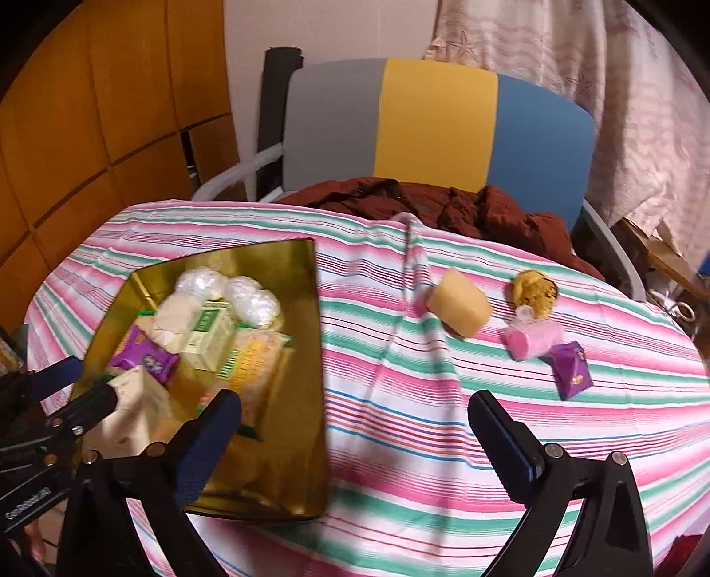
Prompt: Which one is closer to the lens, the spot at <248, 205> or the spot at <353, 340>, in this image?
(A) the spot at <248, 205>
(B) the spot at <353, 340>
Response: (B)

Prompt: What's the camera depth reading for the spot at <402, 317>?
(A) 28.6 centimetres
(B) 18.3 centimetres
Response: (A)

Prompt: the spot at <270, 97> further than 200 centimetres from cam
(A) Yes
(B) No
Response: (B)

